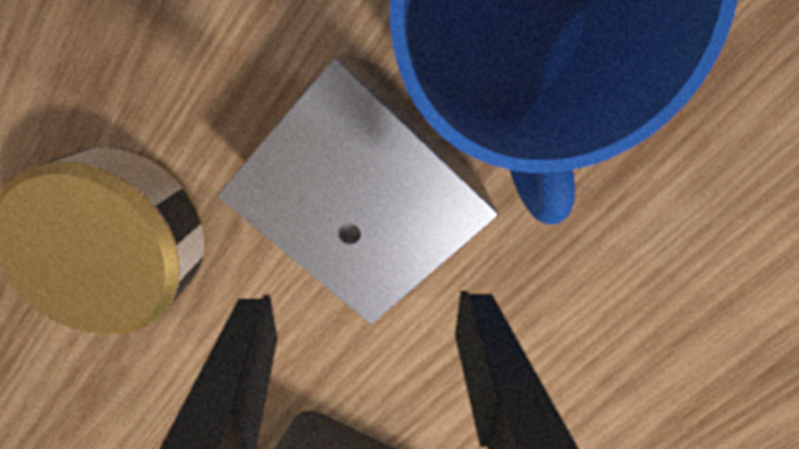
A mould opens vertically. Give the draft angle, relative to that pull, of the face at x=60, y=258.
Roughly 90 deg
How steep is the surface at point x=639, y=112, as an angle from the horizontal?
Roughly 90 deg
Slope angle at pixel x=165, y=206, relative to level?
Roughly 90 deg
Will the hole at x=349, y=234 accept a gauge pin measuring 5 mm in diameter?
Yes
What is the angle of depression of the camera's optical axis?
Roughly 67 deg
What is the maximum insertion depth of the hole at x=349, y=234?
Roughly 7 mm
